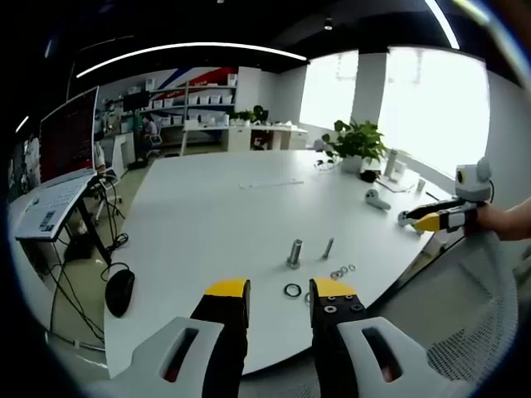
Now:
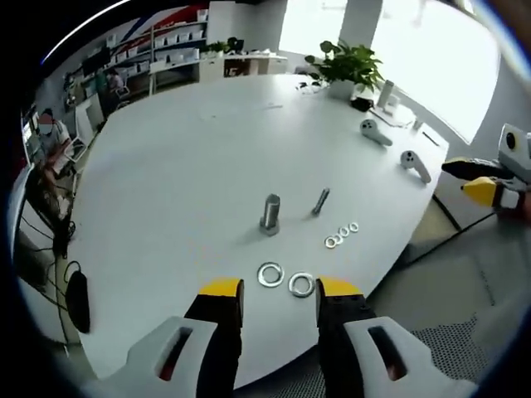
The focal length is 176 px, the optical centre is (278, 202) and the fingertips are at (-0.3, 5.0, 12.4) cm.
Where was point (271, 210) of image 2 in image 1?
[296, 249]
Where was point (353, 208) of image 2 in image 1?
[353, 255]
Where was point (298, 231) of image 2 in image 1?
[312, 267]
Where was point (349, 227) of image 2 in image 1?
[349, 267]
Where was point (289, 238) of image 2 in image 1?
[306, 271]
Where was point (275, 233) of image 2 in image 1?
[297, 268]
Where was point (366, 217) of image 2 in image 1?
[362, 261]
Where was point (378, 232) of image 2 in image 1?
[372, 271]
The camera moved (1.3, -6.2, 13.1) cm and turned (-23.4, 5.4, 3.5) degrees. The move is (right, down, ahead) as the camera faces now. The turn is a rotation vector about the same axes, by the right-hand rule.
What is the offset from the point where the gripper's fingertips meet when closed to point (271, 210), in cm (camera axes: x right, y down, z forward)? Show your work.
Match in image 1: (296, 249)
Lens distortion: small
With the camera's turn undone = (296, 249) rotated by (23.4, -5.4, -3.5) degrees = (279, 175)
Shift in y = 175 − 210 = -35 px
Pixels from centre = 175 − 202 = -27 px
Depth = (focal length × move down − pixels from centre × move ahead) ÷ shift = (176 × (-6.2) − (-27) × 13.1) ÷ (-35) = (-1091.2 − (-353.7)) ÷ (-35) = -737.5 ÷ (-35) = 21.1 cm
Right of the camera = (x − centre x) × depth ÷ focal length = (271 − 278) × 21.1 ÷ 176 = -0.8 cm
Down from the camera = (y − centre y) × depth ÷ focal length = (210 − 202) × 21.1 ÷ 176 = 1.0 cm
Offset = (right, down, depth) − fingertips = (-0.8, 1.0, 21.1) − (-0.3, 5.0, 12.4) = (-0.5, -4.0, 8.7) cm
Would the fingertips close on that exact spot? no
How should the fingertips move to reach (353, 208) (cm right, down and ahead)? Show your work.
Match in image 1: (353, 255)
Lens distortion: too large to triangulate
Depth by eye ≈ 31.3 cm
Right of the camera ≈ 14.2 cm
Down from the camera ≈ 1.1 cm
Offset = (right, down, depth) − fingertips = (14.2, 1.1, 31.3) − (-0.3, 5.0, 12.4) = (14.5, -3.9, 18.9) cm
Would the fingertips close on that exact spot? no
